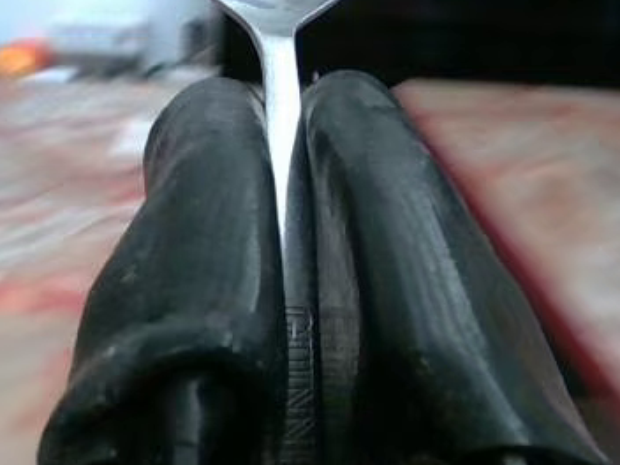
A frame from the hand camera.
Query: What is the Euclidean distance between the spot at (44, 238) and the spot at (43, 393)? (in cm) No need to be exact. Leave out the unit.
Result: 16
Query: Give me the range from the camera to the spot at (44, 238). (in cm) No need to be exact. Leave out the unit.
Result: 45
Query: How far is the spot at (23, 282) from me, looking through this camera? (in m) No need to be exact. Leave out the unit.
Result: 0.40
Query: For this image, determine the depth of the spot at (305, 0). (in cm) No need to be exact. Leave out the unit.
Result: 11
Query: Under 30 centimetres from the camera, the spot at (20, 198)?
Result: no
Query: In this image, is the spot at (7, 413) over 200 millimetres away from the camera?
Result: yes
